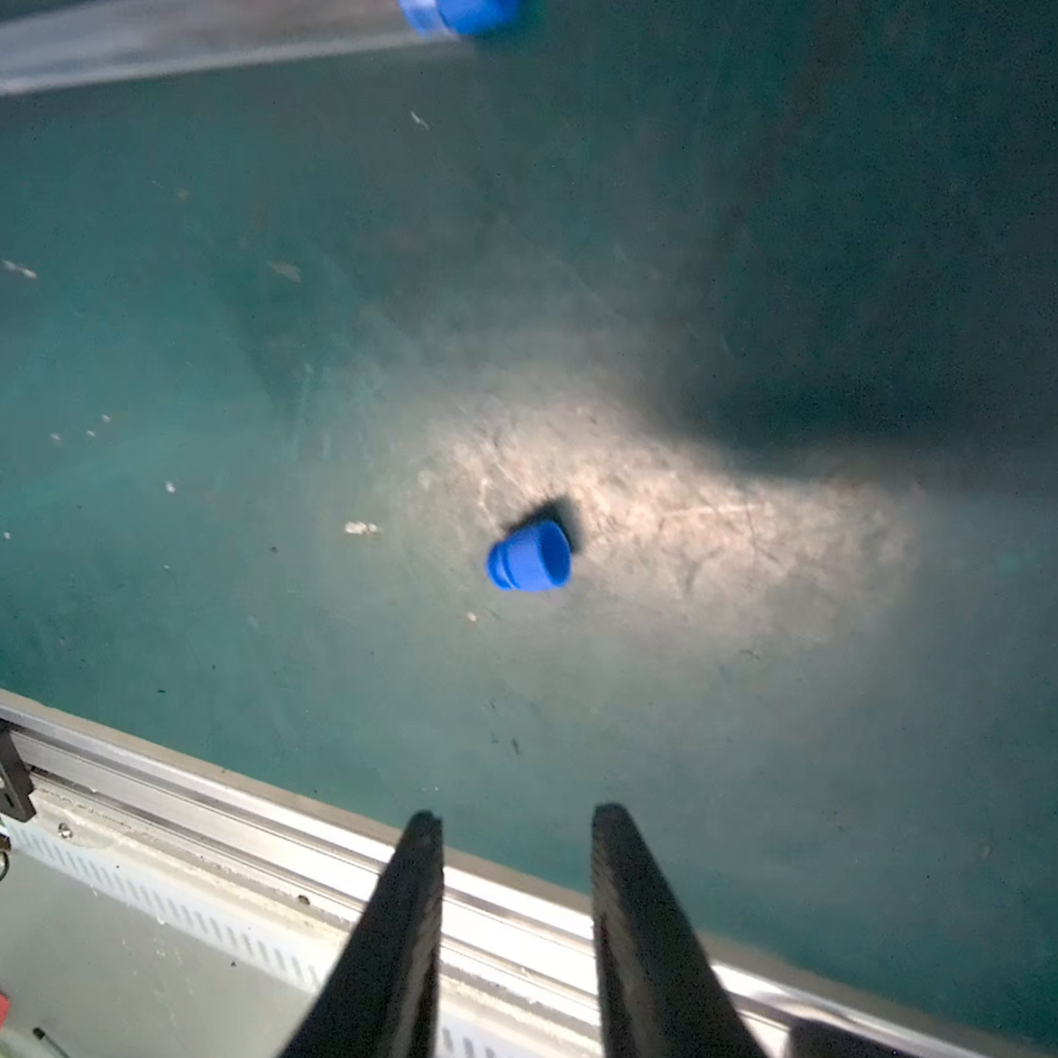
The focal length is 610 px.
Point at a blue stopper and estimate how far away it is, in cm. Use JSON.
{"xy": [530, 557], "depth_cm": 15.4}
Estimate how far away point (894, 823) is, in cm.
15.2
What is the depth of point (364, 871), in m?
0.25
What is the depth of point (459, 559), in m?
0.17
